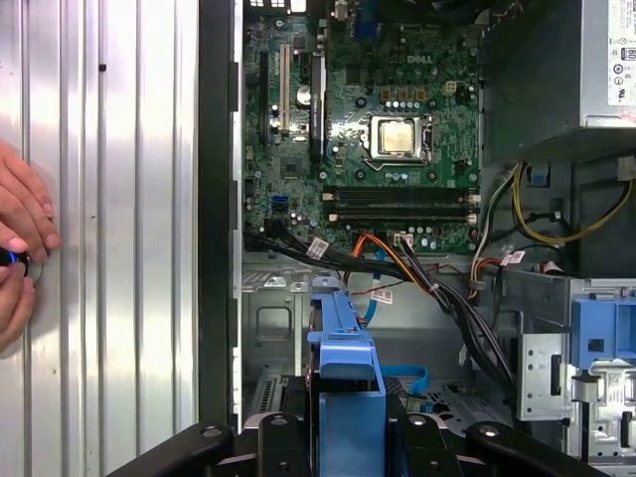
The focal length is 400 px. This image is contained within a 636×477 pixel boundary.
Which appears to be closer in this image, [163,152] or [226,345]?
[226,345]

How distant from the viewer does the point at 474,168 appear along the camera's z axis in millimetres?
415

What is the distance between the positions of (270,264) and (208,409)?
18.4 centimetres

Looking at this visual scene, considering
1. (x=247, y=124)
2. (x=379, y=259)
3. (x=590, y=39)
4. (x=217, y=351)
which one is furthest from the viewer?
(x=247, y=124)

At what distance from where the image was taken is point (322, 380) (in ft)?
0.43

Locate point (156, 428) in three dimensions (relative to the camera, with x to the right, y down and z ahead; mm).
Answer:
(-174, 201, 425)

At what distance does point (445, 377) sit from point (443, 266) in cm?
12.5

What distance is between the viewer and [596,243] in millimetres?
382

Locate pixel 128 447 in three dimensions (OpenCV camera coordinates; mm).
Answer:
(-204, 222, 425)

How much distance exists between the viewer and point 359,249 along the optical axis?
1.222 ft

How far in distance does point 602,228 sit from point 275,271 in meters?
0.32

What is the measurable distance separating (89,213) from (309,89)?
0.27m

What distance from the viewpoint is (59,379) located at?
0.42 m

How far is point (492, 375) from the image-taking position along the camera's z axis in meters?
0.31

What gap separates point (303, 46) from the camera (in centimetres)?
40.5

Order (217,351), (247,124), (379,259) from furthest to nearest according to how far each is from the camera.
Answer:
(247,124), (379,259), (217,351)

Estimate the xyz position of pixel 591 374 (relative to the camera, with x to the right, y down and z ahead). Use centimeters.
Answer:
(19.1, 9.0, 27.0)

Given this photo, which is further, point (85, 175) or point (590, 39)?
point (85, 175)

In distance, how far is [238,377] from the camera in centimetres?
26.0

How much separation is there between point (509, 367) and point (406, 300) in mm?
142

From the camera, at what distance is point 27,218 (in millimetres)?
384

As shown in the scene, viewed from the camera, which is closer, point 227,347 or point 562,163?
point 227,347

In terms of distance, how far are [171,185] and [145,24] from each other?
177 millimetres
